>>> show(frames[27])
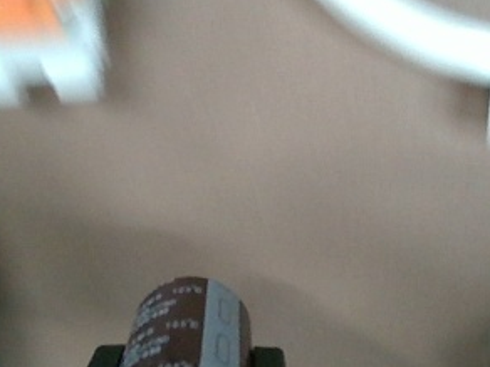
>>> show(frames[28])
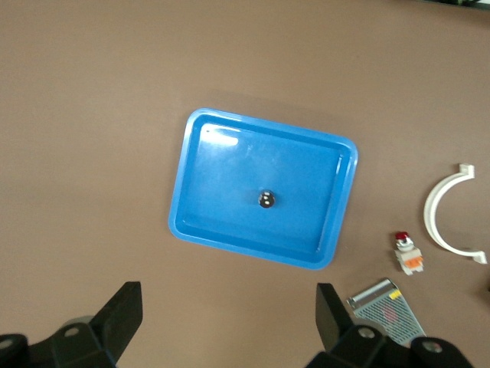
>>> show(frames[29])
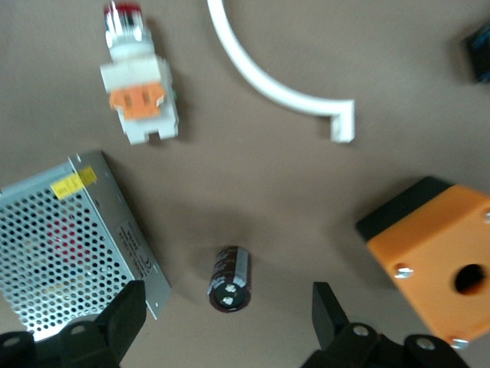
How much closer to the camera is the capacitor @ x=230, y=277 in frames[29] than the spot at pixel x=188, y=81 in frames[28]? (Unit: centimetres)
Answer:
39.7 centimeters
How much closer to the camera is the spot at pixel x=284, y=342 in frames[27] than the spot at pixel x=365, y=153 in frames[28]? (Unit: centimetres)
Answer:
38.5 centimeters
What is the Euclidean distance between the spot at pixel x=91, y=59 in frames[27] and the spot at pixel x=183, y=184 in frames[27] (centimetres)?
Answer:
4.9 centimeters
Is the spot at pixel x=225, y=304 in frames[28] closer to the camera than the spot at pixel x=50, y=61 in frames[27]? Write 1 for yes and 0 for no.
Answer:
0
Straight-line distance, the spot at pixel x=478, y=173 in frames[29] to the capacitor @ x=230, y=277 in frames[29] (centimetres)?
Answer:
19.8 centimeters
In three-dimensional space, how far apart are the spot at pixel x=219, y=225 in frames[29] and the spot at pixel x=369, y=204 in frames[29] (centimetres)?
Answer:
11.7 centimeters
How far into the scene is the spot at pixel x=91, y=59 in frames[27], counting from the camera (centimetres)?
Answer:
15.9 centimeters
